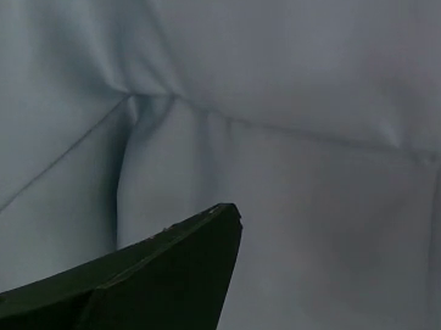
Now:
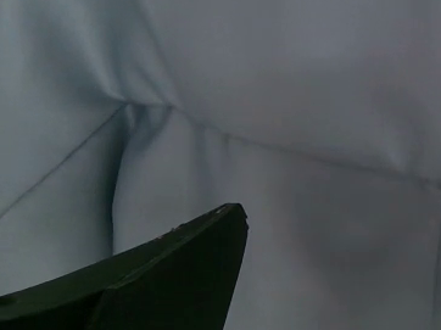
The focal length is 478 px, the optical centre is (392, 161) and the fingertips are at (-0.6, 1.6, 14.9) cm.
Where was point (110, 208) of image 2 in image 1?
[114, 199]
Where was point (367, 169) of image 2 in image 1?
[361, 147]
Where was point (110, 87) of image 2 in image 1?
[114, 79]
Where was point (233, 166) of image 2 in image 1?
[236, 148]
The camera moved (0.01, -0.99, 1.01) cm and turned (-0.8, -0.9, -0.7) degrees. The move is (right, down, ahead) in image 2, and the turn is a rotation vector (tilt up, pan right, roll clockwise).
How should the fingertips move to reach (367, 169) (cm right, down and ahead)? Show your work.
In image 1: (361, 147)
Lens distortion: small
Without the rotation = (361, 147) rotated by (0.8, 0.9, 0.7) degrees = (369, 140)
Disparity in y = 140 - 169 = -29 px
Pixels from centre = 140 - 161 = -21 px
Depth = (focal length * move down - pixels from centre * move ahead) / disparity = (478 * (-0.99) - (-21) * 1.01) / (-29) = (-473.22 - (-21.21)) / (-29) = -452.01 / (-29) = 15.6 cm
Right of the camera = (x - centre x) * depth / focal length = (367 - 392) * 15.6 / 478 = -0.8 cm
Down from the camera = (y - centre y) * depth / focal length = (169 - 161) * 15.6 / 478 = 0.3 cm
From the fingertips = (right, down, depth) - fingertips = (-0.8, 0.3, 15.6) - (-0.6, 1.6, 14.9) = (-0.2, -1.3, 0.7) cm
Would closing now pinch that exact spot? maybe
